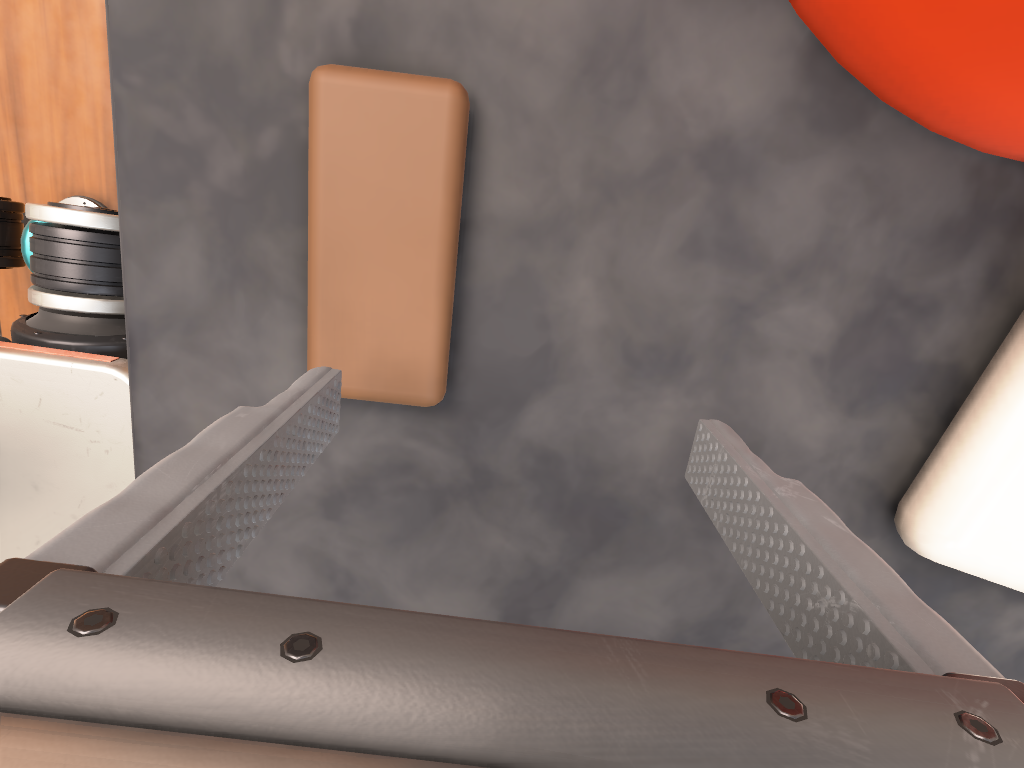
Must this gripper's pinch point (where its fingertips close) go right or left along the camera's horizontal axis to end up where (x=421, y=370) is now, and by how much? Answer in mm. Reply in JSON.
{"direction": "left", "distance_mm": 40}

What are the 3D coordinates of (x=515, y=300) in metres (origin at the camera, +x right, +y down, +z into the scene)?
(0.002, -0.036, 0.244)

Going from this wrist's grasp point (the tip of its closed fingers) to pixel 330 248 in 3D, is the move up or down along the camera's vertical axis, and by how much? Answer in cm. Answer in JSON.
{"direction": "up", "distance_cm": 6.8}

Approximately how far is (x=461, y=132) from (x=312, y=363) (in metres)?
0.110

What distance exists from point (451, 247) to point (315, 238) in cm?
5.3

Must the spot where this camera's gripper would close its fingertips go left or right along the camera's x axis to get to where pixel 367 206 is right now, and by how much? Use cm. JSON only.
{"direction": "left", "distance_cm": 5.7}

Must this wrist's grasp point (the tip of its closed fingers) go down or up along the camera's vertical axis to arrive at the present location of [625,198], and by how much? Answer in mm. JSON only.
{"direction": "up", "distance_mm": 90}

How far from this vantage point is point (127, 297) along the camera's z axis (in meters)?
0.246

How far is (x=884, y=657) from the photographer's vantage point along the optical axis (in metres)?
0.101

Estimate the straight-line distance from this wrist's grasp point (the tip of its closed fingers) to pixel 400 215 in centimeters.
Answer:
9.2

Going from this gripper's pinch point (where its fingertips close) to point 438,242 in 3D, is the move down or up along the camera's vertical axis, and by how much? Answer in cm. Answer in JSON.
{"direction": "up", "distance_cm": 7.0}

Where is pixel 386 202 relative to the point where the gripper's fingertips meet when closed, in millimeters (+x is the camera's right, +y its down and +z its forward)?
(-50, -84, 9)

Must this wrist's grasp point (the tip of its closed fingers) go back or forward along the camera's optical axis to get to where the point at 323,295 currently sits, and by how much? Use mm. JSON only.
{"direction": "forward", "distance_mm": 20}

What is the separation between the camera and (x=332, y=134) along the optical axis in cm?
21.0

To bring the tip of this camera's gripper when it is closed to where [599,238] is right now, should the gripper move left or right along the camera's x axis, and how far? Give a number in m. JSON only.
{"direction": "right", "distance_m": 0.034}

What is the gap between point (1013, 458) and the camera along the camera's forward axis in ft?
0.749

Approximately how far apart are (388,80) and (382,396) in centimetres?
12.1

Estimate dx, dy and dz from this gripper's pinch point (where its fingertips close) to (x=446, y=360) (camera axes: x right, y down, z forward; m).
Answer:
(-0.030, -0.025, 0.034)

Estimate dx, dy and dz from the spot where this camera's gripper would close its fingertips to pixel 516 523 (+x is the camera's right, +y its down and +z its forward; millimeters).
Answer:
(0, 53, 69)

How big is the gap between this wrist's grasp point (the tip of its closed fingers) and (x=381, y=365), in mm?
67
